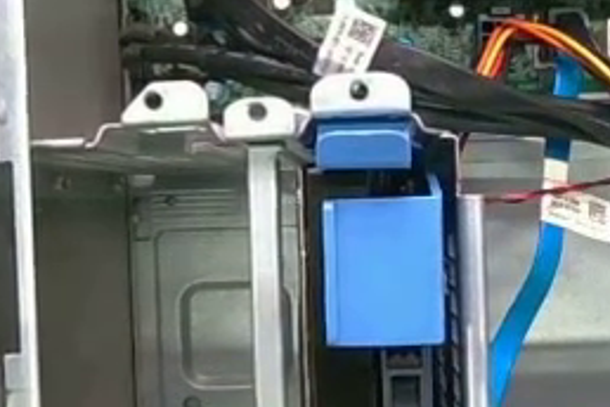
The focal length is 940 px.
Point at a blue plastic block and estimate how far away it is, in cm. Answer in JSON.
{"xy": [386, 244], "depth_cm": 16.6}
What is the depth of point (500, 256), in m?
0.328
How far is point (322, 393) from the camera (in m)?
0.172
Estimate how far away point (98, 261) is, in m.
0.276
